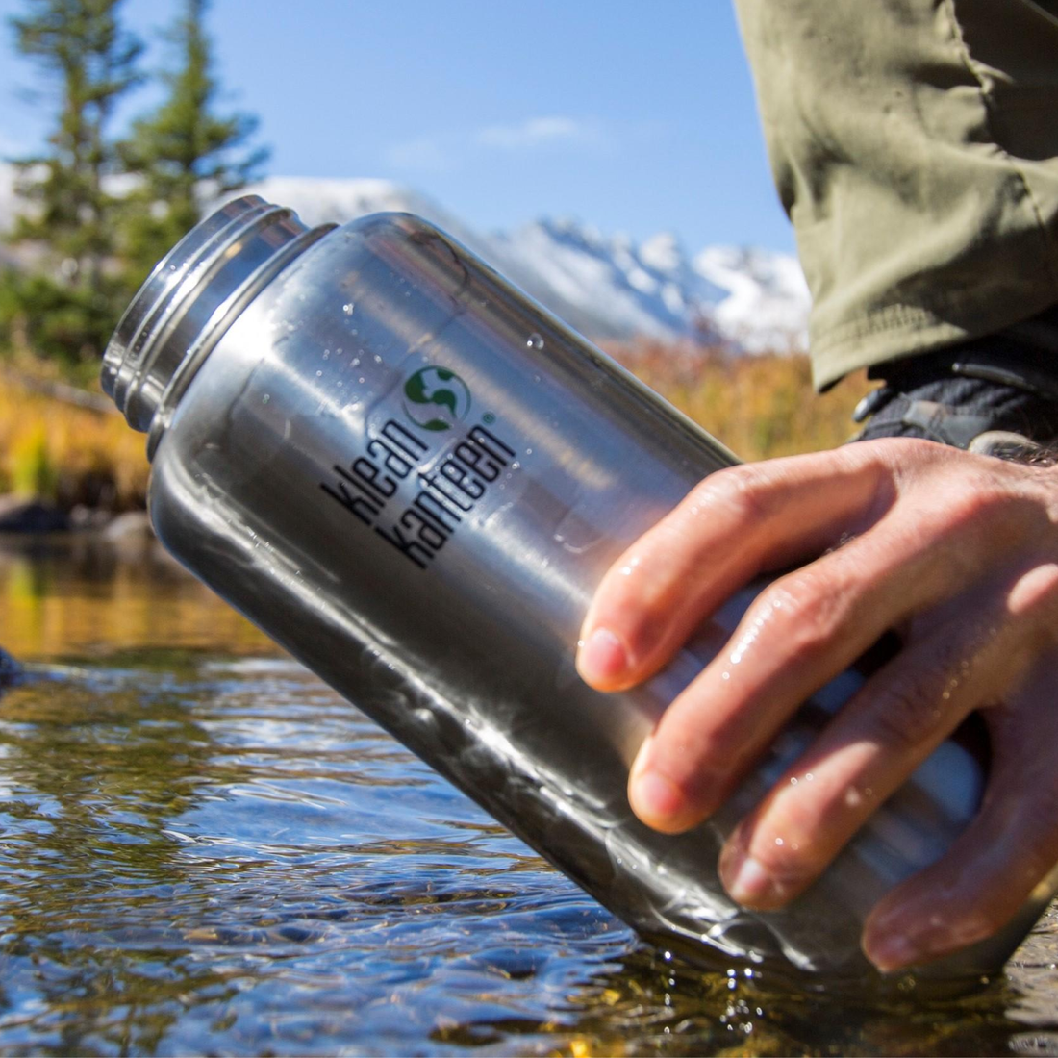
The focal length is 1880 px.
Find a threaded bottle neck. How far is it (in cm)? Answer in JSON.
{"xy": [197, 300], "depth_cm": 43.4}
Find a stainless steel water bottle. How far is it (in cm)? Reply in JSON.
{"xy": [472, 552], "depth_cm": 40.2}
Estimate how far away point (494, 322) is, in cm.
42.5
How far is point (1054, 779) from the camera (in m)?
0.384
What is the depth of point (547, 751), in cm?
40.0
